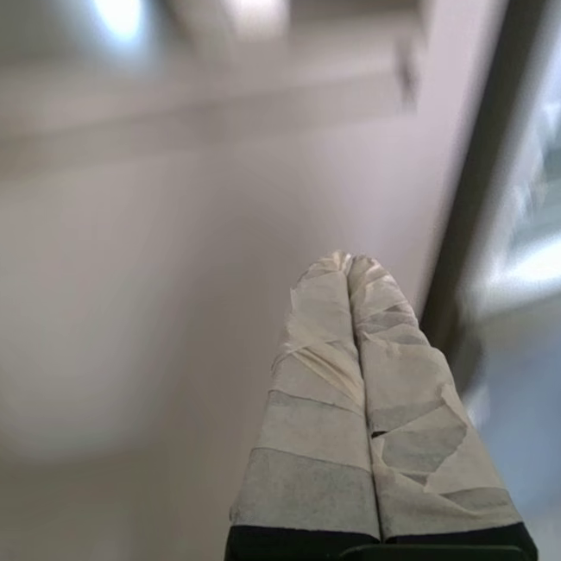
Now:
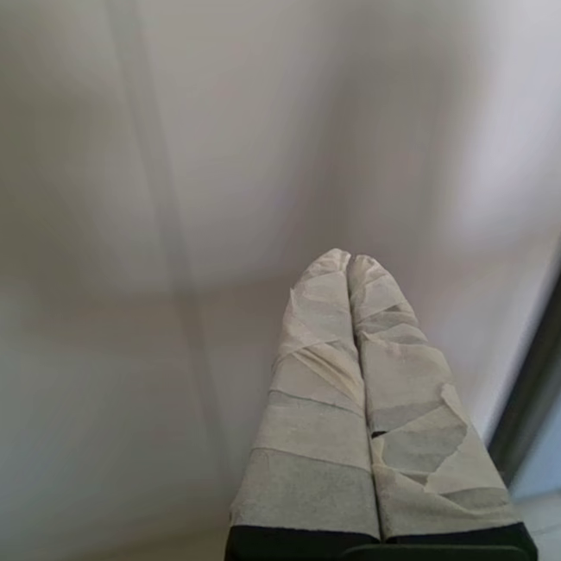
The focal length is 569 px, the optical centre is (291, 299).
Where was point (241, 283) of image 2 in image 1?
[48, 515]
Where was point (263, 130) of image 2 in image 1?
[27, 384]
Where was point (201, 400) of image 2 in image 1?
out of view
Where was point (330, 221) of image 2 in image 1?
[142, 438]
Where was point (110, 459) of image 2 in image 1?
out of view
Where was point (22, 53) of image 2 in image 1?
out of view
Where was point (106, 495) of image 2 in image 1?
out of view
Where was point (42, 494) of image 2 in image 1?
out of view
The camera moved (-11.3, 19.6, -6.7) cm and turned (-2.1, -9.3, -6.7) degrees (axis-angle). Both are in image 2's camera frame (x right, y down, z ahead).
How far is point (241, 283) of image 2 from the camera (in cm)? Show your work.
In image 1: (48, 515)
Lens distortion: small
Corrected for the turn = (48, 515) rotated by (2.1, 9.3, 6.7) degrees = (133, 458)
Disparity in y = 458 - 283 = 175 px
Pixels from centre = 458 - 299 = 159 px
Depth = (focal length * move down - pixels from centre * move ahead) / disparity = (569 * 19.6 - 159 * (-6.7)) / 175 = (11152.4 - (-1065.3)) / 175 = 12217.7 / 175 = 69.8 cm
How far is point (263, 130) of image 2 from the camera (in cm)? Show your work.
In image 1: (27, 384)
Lens distortion: small
Corrected for the turn = (27, 384) rotated by (2.1, 9.3, 6.7) degrees = (127, 334)
Disparity in y = 334 - 130 = 204 px
Pixels from centre = 334 - 299 = 35 px
Depth = (focal length * move down - pixels from centre * move ahead) / disparity = (569 * 19.6 - 35 * (-6.7)) / 204 = (11152.4 - (-234.5)) / 204 = 11386.9 / 204 = 55.8 cm
